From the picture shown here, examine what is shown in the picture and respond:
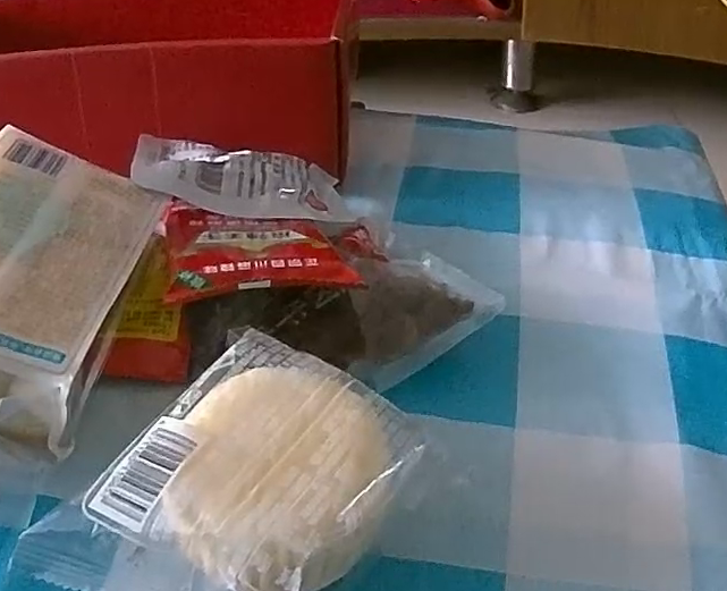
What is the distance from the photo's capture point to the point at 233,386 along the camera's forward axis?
0.22 m

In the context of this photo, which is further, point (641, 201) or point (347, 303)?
point (641, 201)

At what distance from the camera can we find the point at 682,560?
0.746 feet

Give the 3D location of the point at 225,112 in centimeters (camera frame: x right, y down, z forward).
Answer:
(-5.6, -7.8, 34.9)

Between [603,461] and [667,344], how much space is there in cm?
6.7

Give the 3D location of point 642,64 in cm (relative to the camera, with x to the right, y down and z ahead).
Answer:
(43.6, -36.5, 123.3)

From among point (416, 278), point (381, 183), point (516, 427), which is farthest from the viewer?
point (381, 183)

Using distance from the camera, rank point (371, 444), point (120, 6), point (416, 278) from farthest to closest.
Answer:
point (120, 6) > point (416, 278) > point (371, 444)

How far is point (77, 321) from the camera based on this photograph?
23.9 cm

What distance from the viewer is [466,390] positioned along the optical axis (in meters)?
0.28

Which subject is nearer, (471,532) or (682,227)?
(471,532)

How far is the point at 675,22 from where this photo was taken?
2.955 feet

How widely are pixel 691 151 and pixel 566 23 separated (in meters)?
0.54

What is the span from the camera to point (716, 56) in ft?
3.01

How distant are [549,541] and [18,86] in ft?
0.94

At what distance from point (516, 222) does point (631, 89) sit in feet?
2.94

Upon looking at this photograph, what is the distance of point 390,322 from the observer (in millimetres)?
283

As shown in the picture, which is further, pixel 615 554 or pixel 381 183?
pixel 381 183

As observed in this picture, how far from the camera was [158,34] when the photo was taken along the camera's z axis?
1.635ft

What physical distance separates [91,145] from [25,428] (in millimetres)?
178

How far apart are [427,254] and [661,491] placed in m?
0.14

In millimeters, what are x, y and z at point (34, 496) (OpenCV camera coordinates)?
(-100, 60, 240)

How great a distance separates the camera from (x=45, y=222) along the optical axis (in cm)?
26.3
